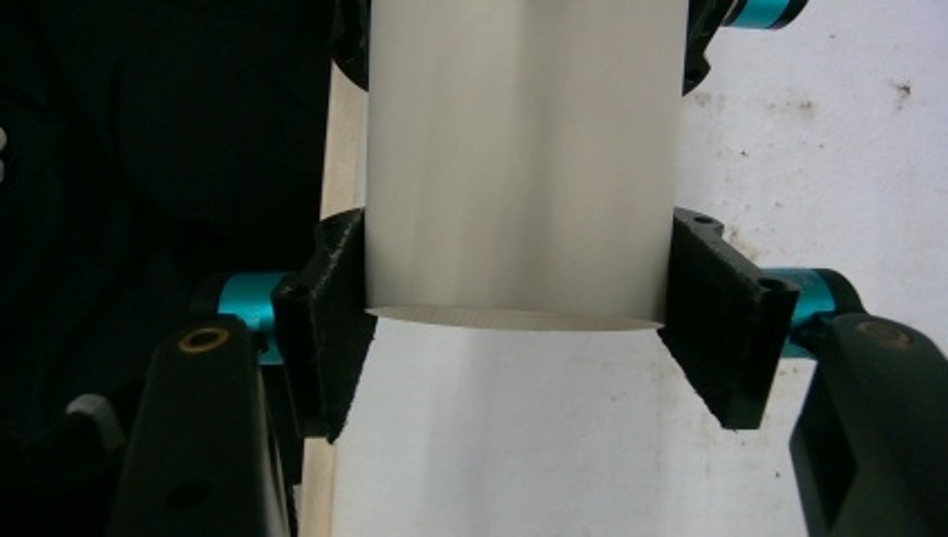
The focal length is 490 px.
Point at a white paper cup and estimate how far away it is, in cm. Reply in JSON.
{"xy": [524, 90], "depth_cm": 6.5}
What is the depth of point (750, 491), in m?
0.22
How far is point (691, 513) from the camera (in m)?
0.22
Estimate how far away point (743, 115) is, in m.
0.23
